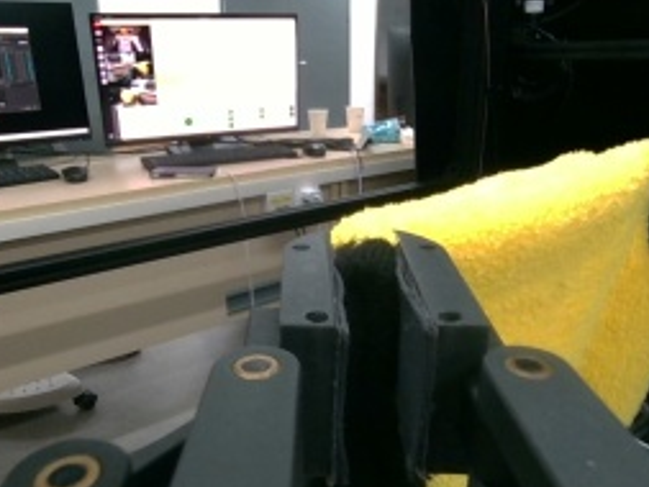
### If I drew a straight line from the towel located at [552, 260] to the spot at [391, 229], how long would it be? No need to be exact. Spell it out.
four centimetres

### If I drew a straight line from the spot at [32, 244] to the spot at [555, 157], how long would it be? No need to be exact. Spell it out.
one hundred twenty-seven centimetres

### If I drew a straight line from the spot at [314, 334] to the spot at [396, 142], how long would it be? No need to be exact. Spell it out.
one hundred seventy-six centimetres

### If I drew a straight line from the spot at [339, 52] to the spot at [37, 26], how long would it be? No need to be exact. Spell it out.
three hundred eighty-five centimetres

